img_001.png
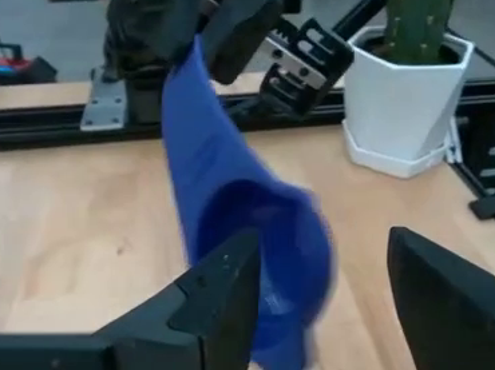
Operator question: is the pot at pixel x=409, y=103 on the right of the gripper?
yes
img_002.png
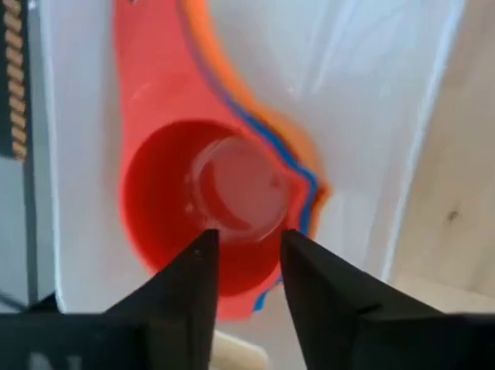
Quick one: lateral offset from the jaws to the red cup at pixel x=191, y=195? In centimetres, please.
left by 2.6 centimetres
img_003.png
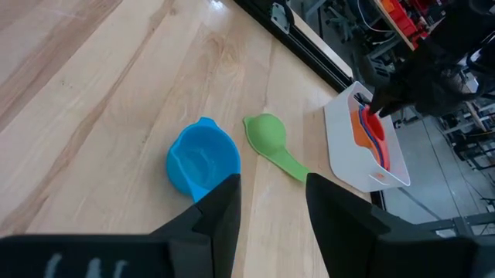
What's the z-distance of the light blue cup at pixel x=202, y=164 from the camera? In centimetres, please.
27.0 centimetres
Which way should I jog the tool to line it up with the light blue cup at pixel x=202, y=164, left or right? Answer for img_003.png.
left
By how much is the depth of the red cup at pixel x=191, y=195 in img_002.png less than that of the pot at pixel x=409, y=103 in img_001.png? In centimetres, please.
29.7 centimetres
